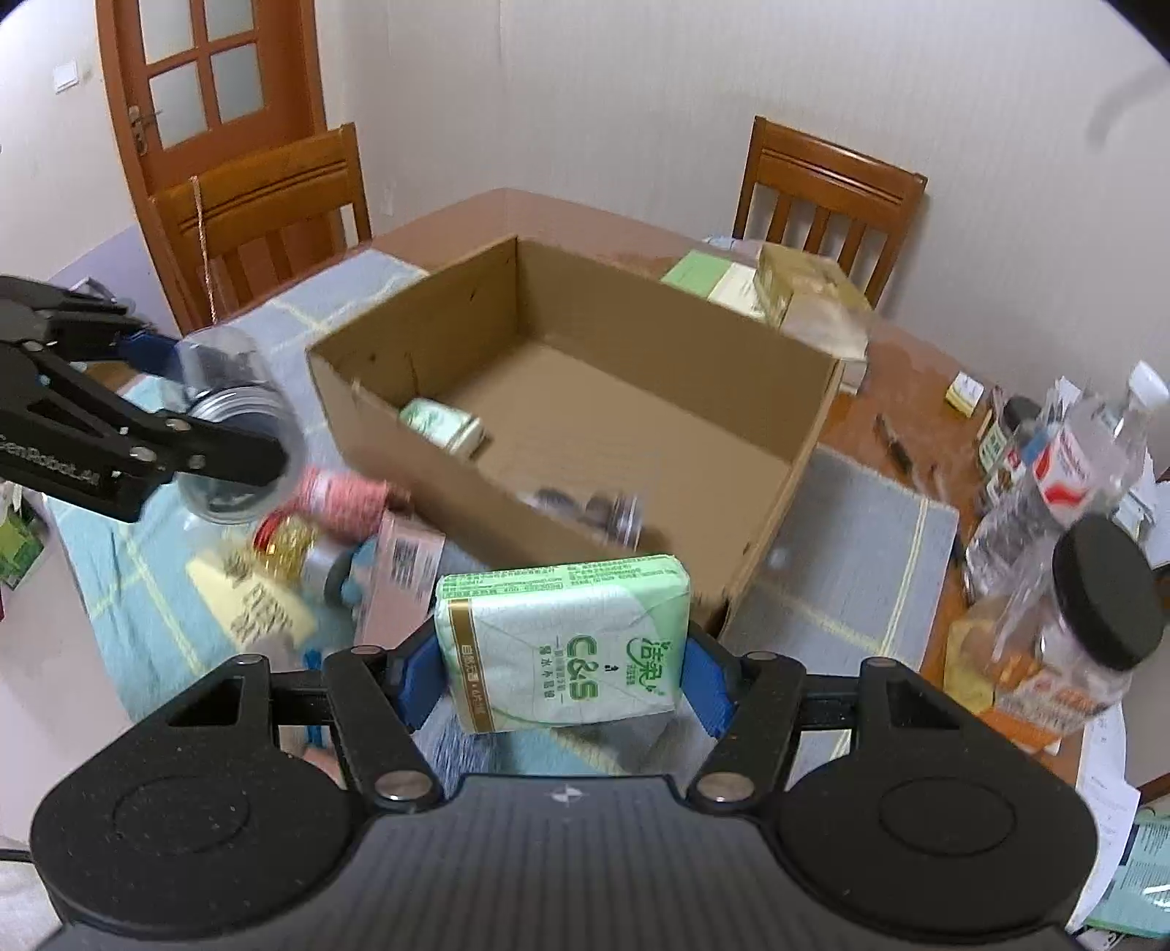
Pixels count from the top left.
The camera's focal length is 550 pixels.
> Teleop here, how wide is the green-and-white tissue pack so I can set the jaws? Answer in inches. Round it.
2
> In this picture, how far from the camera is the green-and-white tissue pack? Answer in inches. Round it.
5
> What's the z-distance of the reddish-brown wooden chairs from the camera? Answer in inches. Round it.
35
